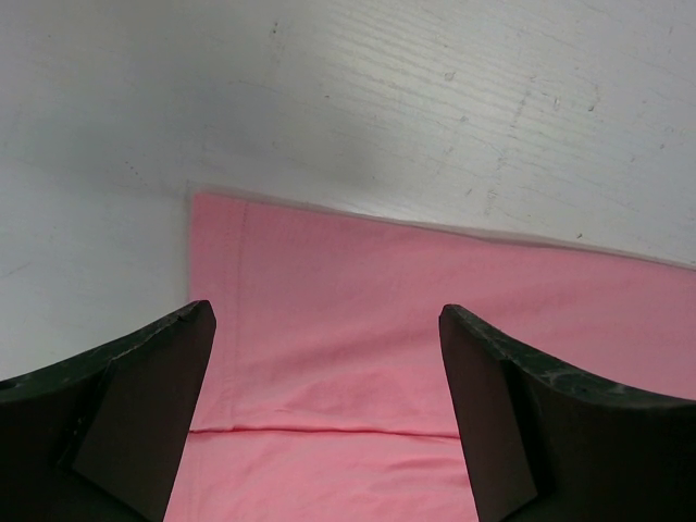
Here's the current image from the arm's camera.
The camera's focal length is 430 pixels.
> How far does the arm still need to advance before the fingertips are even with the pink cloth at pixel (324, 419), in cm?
0.8cm
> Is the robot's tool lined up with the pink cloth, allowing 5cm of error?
no
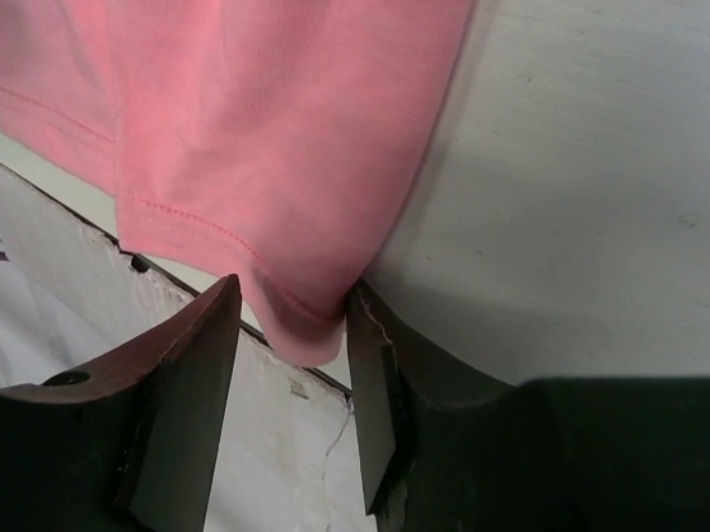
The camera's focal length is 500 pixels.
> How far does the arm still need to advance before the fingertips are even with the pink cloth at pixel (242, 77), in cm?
2.3cm
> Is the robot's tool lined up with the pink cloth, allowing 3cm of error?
no
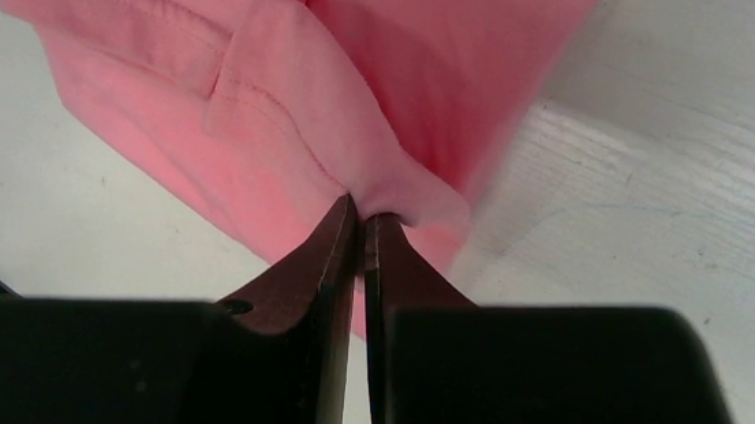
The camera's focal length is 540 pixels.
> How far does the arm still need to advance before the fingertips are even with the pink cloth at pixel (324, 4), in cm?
8.7cm
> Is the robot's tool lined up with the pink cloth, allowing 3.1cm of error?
yes
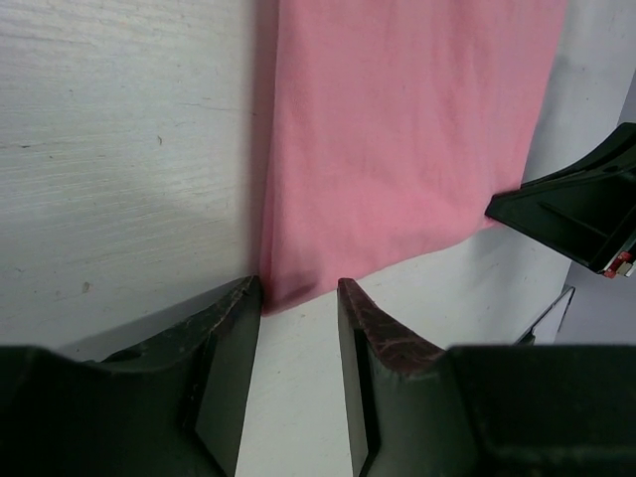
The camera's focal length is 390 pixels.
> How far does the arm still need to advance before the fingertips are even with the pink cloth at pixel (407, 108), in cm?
7.0cm
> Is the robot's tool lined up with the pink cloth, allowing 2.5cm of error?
no
